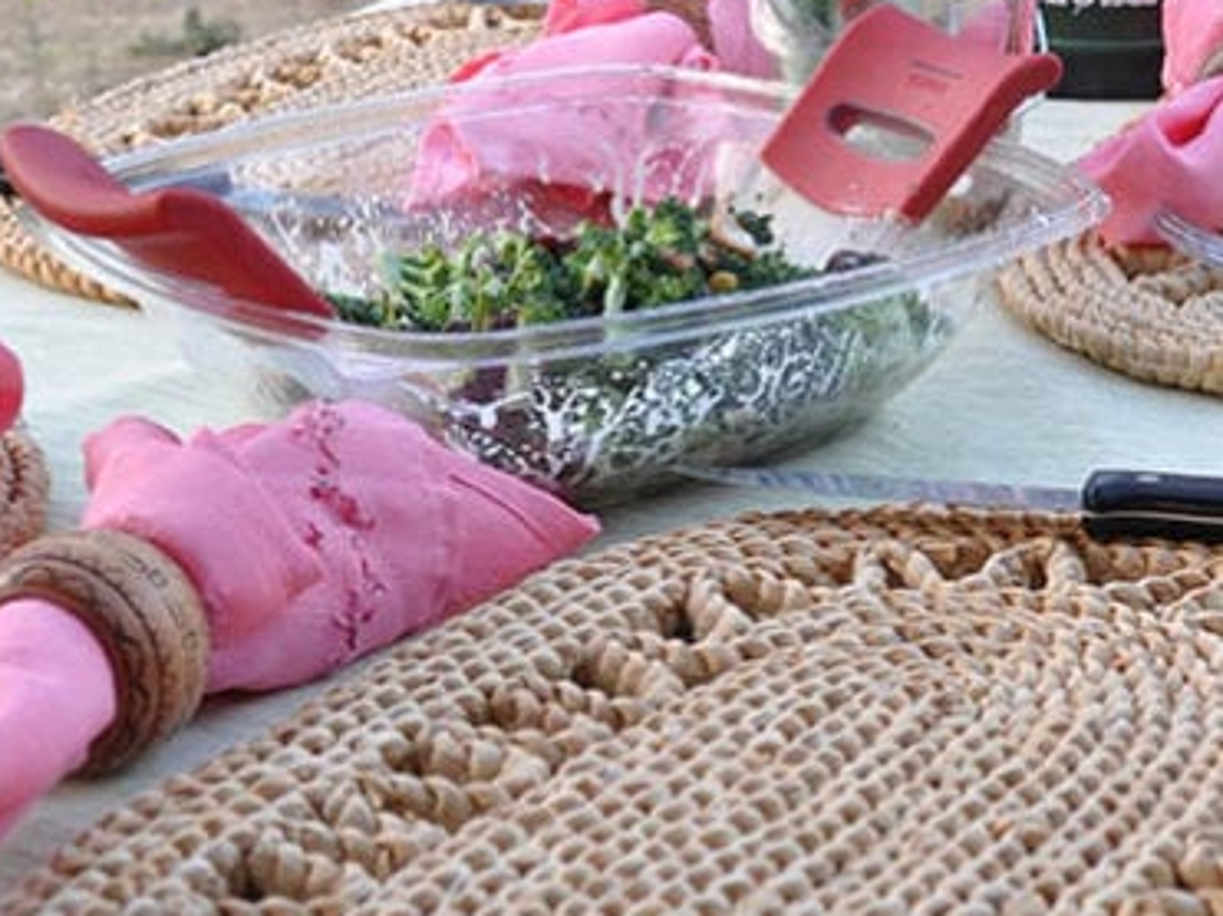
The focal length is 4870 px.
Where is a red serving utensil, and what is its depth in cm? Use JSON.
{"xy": [156, 222], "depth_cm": 125.6}
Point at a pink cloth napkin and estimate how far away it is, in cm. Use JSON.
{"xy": [268, 607], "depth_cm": 114.9}
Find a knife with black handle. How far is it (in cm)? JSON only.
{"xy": [1194, 505], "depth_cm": 119.7}
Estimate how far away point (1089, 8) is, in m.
1.755
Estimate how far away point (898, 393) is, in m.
1.343
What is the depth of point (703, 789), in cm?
108.2
